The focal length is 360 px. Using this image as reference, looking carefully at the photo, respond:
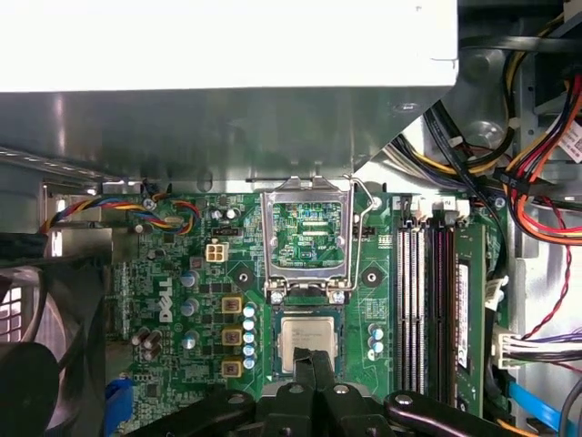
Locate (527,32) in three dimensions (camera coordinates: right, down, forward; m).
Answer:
(0.141, -0.114, 0.211)

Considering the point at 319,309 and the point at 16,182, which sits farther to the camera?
the point at 319,309

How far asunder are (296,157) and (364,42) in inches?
3.11

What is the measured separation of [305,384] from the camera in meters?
0.110

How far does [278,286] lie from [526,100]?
18.6cm

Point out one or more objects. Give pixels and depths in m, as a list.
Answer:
- small flat square silvery-grey cpu [305,340]: 0.206 m
- white label [463,314]: 0.189 m
- black fan [27,365]: 0.118 m

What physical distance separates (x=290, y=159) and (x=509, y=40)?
0.347 feet

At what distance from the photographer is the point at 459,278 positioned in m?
0.193

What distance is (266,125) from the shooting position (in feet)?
0.324

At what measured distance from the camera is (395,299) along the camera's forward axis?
0.692 feet

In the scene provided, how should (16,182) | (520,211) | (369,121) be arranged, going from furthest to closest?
(520,211)
(16,182)
(369,121)

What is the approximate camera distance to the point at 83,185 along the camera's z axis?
20.6 cm

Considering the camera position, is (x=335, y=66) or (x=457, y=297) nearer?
(x=335, y=66)

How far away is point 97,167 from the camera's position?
0.167m

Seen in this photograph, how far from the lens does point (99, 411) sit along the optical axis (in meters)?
0.159

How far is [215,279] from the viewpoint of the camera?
21.3 cm

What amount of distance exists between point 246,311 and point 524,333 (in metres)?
0.168

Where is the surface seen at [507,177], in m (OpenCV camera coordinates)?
(0.108, -0.023, 0.177)
